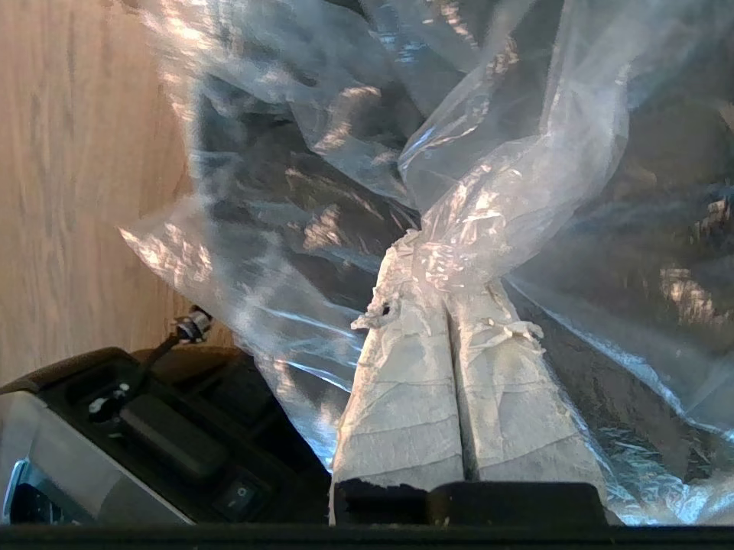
Of pixel (218, 467) and pixel (49, 229), the one in front from the camera's view is pixel (218, 467).
The distance between the camera and pixel (154, 112) comes out to 60 centimetres.
In camera coordinates, pixel (144, 114) has a depth of 61 centimetres.
Relative to the camera, pixel (34, 467) sits at a depth of 46 centimetres.
In camera coordinates, pixel (267, 472) has a depth of 41 centimetres.
The distance between the lens and pixel (41, 396) is 41 centimetres.
The real-world distance between pixel (41, 396) and pixel (49, 229) is approximately 47 centimetres.
